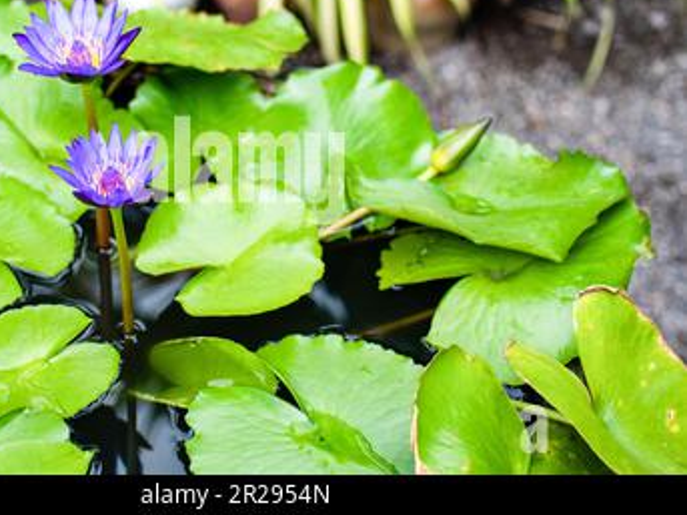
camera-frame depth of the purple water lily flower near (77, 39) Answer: 1.16 metres.
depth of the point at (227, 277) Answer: 1.17 metres.
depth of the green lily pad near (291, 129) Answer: 1.27 metres.
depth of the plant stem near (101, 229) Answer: 1.21 metres.
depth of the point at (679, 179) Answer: 2.02 metres.
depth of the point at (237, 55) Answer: 1.26 metres.
